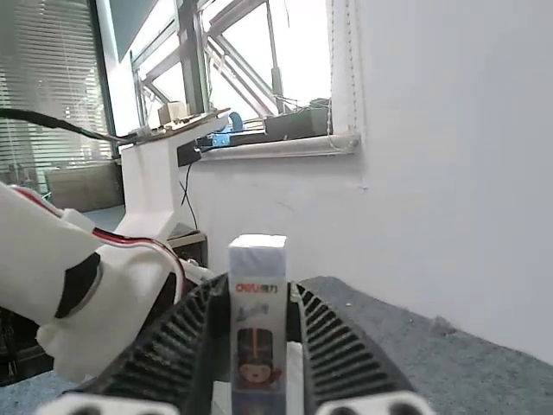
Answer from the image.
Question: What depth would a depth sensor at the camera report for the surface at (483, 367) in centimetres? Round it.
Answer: I'd say 42 cm.

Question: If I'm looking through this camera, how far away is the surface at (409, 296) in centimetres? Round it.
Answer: It's roughly 54 cm from the lens.

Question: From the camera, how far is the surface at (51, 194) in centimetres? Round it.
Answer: About 181 cm from the camera.

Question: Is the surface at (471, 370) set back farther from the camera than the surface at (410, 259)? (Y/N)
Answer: N

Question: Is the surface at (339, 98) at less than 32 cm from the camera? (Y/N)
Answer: N

